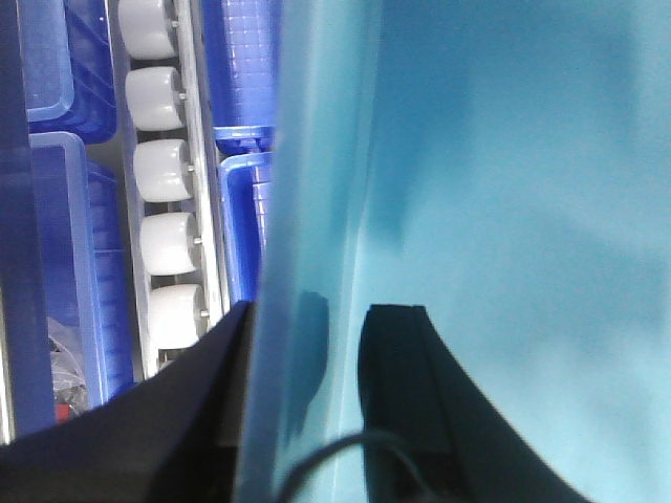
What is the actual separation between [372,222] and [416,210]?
0.015 metres

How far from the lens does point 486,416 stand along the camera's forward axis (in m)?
0.078

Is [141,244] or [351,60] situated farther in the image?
[141,244]

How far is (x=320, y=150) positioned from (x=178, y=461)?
7.1cm

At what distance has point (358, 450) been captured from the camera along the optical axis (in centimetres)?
18.1

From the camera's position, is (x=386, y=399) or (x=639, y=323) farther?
(x=639, y=323)

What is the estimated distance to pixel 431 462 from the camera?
0.069m

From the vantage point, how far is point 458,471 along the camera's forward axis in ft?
0.214

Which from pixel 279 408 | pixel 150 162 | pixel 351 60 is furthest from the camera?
pixel 150 162

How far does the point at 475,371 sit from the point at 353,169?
8.0cm

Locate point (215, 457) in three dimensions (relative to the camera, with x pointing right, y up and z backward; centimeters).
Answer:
(-1.6, -3.4, -7.6)

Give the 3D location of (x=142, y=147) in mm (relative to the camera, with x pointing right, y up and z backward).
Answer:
(-90, 40, -259)

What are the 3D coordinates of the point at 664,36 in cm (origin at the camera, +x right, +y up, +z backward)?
(10.3, 5.8, -15.7)

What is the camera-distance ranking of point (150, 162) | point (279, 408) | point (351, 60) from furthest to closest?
point (150, 162) > point (351, 60) > point (279, 408)

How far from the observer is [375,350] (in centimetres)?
9.4

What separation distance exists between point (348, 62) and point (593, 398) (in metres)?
0.132

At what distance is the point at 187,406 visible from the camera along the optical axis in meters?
0.073

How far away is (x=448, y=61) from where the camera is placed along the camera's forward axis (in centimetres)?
16.5

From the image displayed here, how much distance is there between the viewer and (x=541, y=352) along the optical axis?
16.9 cm

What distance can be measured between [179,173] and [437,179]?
0.140 metres

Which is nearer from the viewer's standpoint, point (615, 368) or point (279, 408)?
point (279, 408)

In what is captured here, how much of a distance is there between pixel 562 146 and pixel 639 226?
0.112 ft

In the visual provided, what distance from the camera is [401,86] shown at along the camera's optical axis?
167mm
